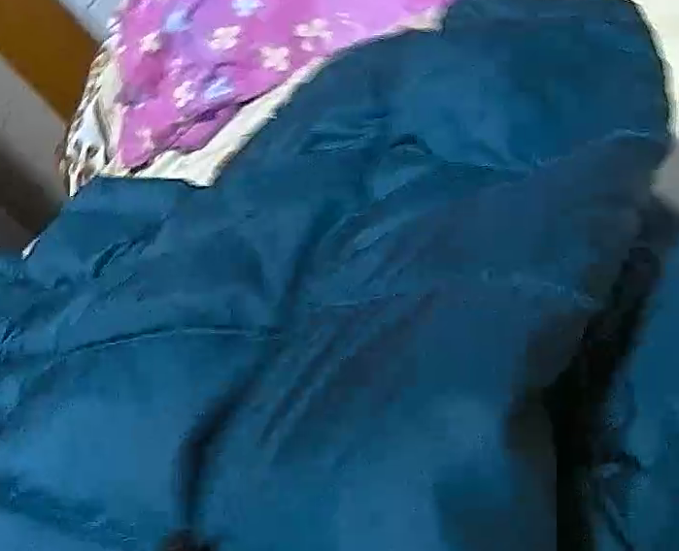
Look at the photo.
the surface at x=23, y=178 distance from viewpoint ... 169 centimeters
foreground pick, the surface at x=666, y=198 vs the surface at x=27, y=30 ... the surface at x=666, y=198
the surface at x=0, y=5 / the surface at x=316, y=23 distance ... 103 centimeters
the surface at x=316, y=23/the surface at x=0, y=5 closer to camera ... the surface at x=316, y=23
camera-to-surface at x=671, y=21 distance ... 27 centimeters
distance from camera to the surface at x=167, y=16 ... 78 centimeters
